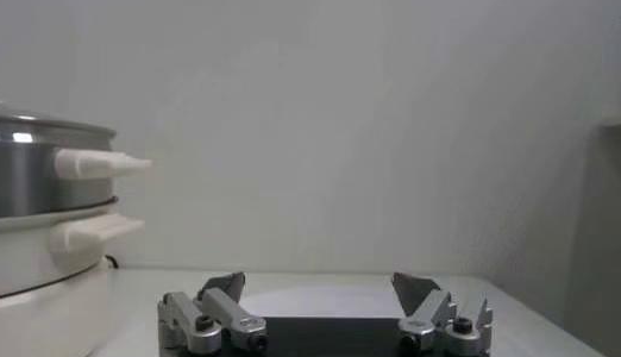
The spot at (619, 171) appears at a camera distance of 73 centimeters.
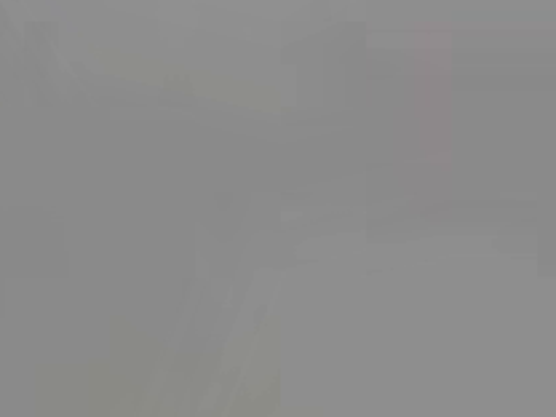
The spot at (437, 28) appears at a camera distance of 52 centimeters.
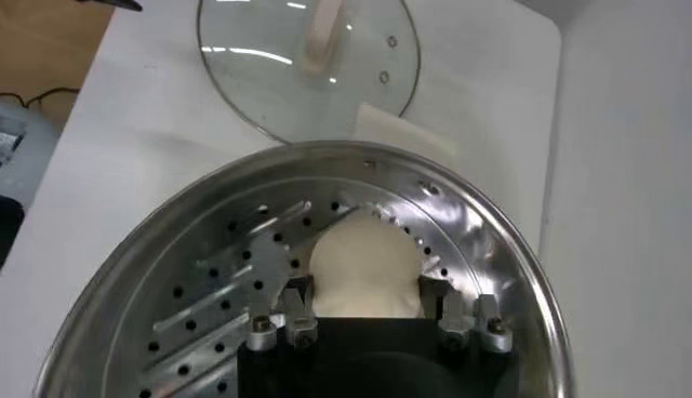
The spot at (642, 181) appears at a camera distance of 40 centimeters.
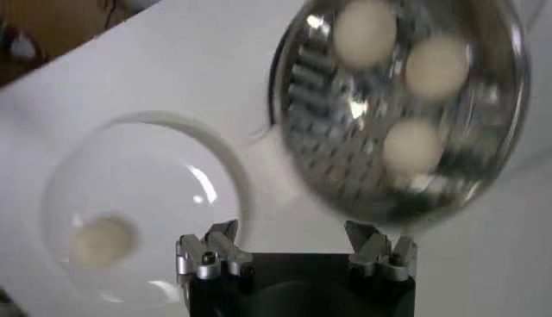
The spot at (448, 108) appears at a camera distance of 38 centimeters.
